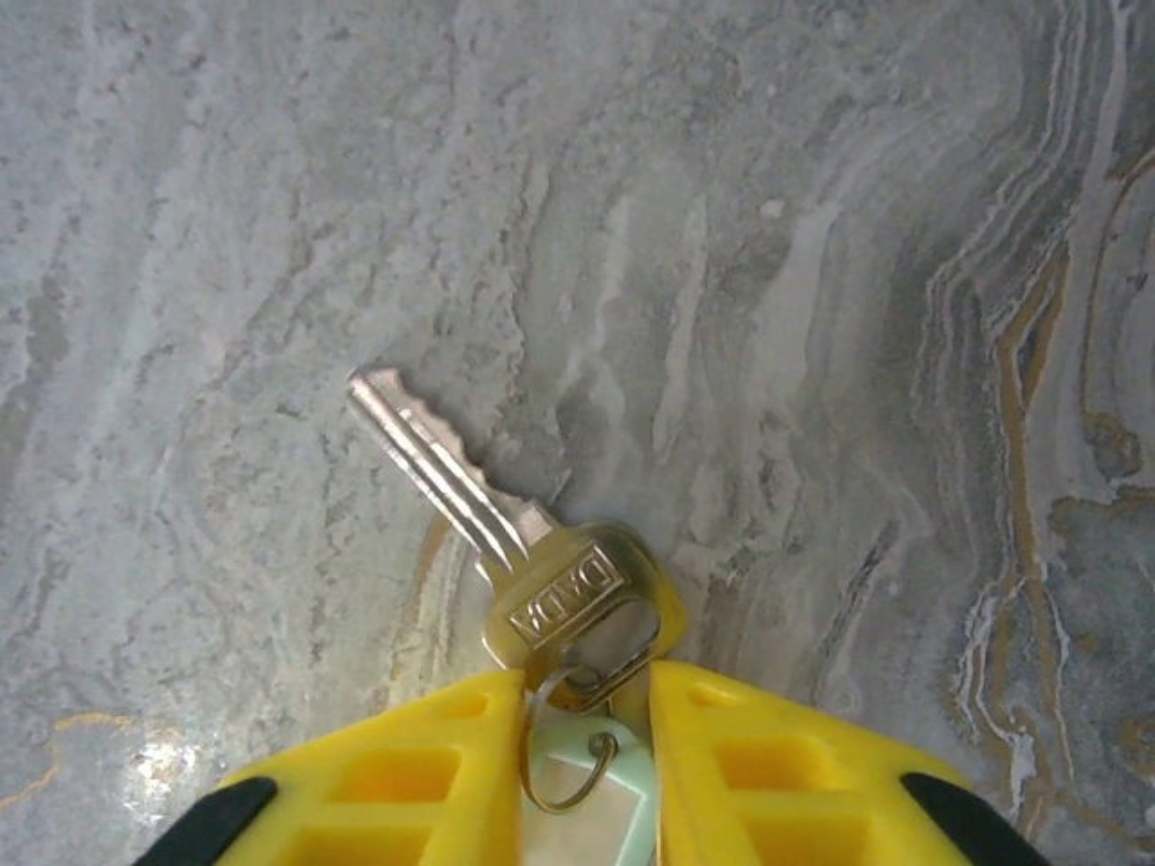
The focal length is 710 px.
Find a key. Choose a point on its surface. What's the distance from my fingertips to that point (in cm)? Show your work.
Where the fingertips would meet: pixel (587, 700), depth ≈ 9.3 cm
Key: pixel (574, 587), depth ≈ 9.1 cm
Forward = object depth − fingertip depth = 9.1 − 9.3 = -0.2 cm
Right of the fingertips ≈ -0.2 cm
Down from the fingertips ≈ -1.6 cm
Total distance = √(forward² + right² + down²) = √((-0.2)² + (-0.2)² + (-1.6)²) = 1.6 cm
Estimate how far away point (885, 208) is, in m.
0.091
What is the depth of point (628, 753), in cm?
9.0
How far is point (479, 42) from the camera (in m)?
0.088
